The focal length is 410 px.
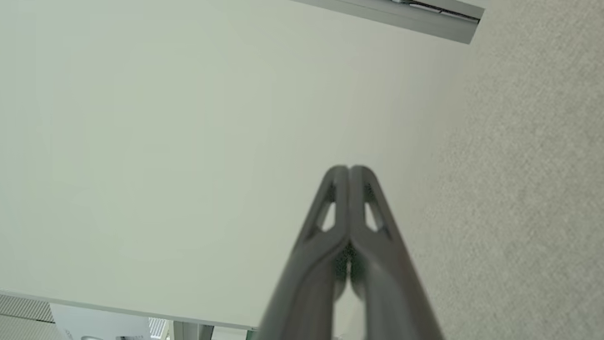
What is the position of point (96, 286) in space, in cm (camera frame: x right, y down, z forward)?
(-55.7, 31.5, 118.6)

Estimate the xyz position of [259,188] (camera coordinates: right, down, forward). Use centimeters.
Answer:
(-9.3, 4.0, 92.1)

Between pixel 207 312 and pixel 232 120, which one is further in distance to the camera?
pixel 207 312

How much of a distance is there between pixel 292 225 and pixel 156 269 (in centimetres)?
40.3

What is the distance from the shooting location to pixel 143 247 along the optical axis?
1.07 metres

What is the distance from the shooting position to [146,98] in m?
0.80

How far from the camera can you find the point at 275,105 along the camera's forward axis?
783 millimetres

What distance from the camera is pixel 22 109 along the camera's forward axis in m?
0.84

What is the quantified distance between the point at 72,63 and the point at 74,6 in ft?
0.36

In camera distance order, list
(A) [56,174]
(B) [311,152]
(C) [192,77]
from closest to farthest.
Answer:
1. (C) [192,77]
2. (B) [311,152]
3. (A) [56,174]

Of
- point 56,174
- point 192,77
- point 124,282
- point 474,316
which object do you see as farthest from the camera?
point 124,282

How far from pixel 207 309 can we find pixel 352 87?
82.2 centimetres

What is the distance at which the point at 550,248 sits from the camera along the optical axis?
202mm

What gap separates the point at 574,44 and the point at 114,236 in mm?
1062

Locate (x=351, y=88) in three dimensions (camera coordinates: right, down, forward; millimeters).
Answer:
(91, -151, 742)

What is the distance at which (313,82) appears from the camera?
744 mm

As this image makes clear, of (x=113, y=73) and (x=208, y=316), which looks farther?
(x=208, y=316)

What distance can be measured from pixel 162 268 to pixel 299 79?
0.67m

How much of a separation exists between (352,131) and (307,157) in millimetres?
114

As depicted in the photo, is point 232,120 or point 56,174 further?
point 56,174

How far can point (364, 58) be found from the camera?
2.307 ft

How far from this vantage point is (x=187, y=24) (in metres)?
0.70

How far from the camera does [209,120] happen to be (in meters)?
0.82
